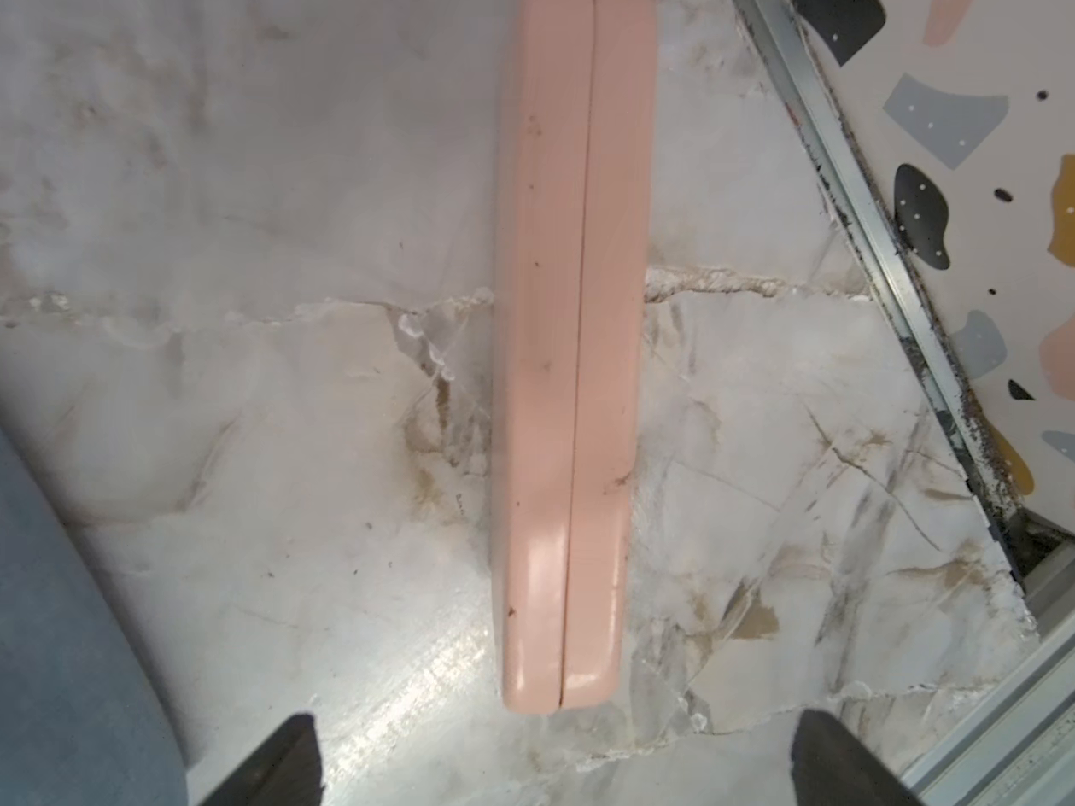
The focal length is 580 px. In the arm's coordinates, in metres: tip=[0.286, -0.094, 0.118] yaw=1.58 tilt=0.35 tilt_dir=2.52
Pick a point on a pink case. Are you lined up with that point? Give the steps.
Pink case: pixel (576, 108)
Where the gripper would land: (526, 607)
Gap right in the picture ≈ 0.010 m
Gap up in the picture ≈ 0.104 m
Picture right, in the arm's axes = (cos(yaw), sin(yaw)) = (cos(1.58), sin(1.58)) = (-0.009, 1.000)
Picture up, in the arm's axes = (-sin(yaw), cos(yaw)) = (-1.000, -0.009)
Move = gap right · picture right + gap up · picture up = 0.010 · (-0.009, 1.000) + 0.104 · (-1.000, -0.009) = (-0.104, 0.009) m
Goal = tip + move = (0.286, -0.094) + (-0.104, 0.009) = (0.182, -0.085) m
Length of the move = √((-0.104)² + 0.009²) = 0.104 m
Lined up (within 0.02 m)? 0.104 ≥ 0.02, so no
